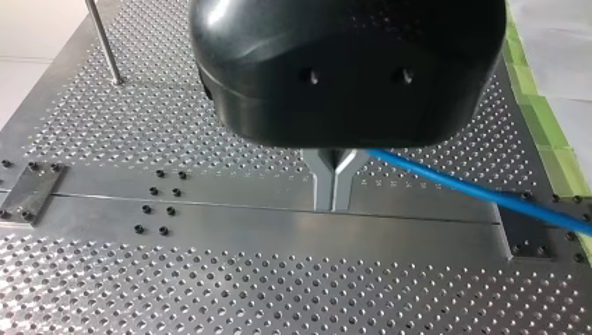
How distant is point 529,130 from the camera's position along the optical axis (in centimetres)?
64.8

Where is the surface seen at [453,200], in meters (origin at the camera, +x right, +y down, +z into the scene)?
(0.200, 0.026, 0.559)

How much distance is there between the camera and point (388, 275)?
0.487 m

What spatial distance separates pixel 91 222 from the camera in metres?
0.524

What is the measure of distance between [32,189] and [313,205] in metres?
0.363

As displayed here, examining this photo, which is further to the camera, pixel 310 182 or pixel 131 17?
pixel 131 17

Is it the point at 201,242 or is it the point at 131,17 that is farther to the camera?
the point at 131,17

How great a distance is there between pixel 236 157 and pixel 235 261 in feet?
0.550

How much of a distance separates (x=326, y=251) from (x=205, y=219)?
15.5cm

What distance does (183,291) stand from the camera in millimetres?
470

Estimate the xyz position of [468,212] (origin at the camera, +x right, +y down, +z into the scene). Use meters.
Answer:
(0.216, 0.041, 0.547)

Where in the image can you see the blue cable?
(475, 189)

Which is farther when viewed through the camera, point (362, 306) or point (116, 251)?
point (116, 251)

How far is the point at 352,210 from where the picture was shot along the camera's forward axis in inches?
21.48

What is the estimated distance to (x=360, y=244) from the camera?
0.512 meters

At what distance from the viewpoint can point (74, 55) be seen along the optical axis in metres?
0.748

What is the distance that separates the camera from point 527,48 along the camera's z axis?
0.798 metres

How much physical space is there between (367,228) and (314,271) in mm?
90
